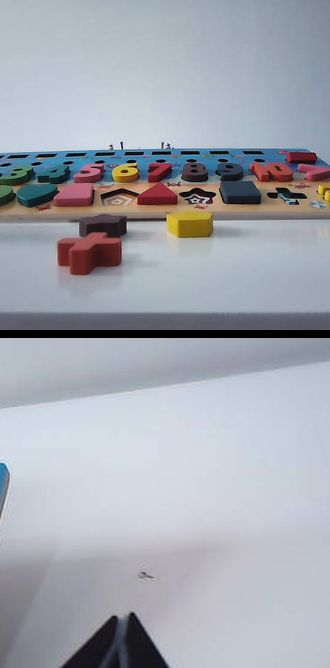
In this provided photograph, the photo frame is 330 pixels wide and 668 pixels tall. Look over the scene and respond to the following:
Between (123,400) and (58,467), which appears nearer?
(58,467)

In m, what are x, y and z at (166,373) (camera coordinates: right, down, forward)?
(0.002, -0.125, 0.543)

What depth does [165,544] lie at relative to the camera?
0.31m

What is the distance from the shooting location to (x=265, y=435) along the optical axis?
404 mm

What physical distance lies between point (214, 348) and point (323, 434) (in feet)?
0.59

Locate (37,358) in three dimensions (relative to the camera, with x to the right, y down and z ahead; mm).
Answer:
(-123, -139, 538)

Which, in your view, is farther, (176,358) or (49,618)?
(176,358)

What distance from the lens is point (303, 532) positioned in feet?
0.98

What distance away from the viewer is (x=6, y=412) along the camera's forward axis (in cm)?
54.1

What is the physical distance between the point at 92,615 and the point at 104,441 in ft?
0.66

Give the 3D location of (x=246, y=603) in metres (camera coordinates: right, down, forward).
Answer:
(0.039, 0.048, 0.261)

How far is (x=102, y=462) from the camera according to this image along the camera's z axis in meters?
0.42

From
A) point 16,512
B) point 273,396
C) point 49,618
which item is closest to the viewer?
point 49,618

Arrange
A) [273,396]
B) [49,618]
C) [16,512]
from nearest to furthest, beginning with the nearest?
[49,618], [16,512], [273,396]

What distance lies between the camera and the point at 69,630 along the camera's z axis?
26.4 cm

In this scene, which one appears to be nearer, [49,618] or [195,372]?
[49,618]

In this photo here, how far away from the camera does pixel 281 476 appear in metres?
0.35

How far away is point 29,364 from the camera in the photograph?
21.33 inches

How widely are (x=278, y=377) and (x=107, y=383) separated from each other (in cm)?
16.6

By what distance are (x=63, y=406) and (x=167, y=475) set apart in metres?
0.19

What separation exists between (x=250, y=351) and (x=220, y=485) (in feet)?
0.72

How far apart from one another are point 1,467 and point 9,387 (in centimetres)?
29.2

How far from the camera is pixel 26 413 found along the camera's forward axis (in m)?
0.53
